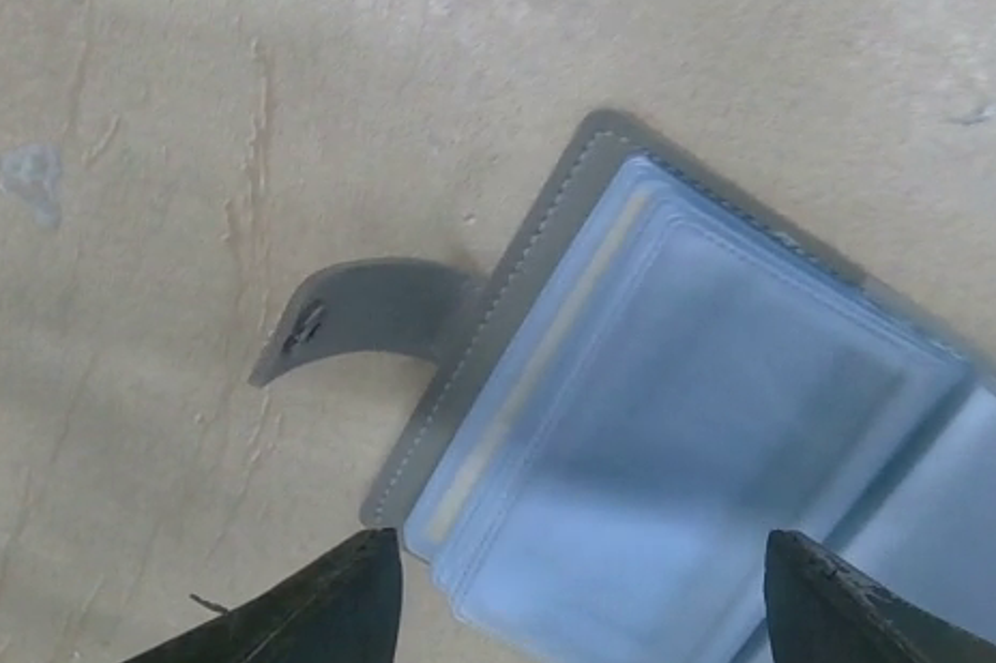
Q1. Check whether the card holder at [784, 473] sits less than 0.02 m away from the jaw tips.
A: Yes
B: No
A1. B: No

